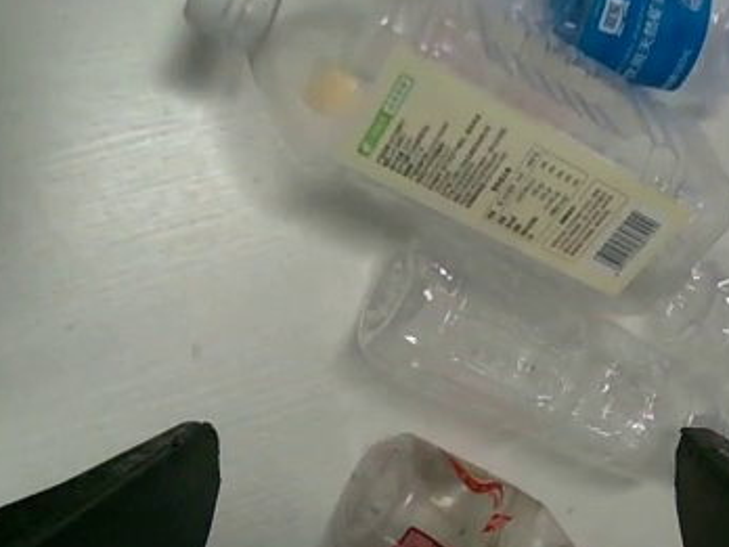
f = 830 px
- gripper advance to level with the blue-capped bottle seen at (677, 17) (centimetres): 28.6
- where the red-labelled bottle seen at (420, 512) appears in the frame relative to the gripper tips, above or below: below
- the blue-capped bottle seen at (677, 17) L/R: right
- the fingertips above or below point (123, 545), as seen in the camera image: above
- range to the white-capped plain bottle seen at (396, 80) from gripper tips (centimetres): 18.2
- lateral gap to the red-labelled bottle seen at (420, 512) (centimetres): left by 1.6
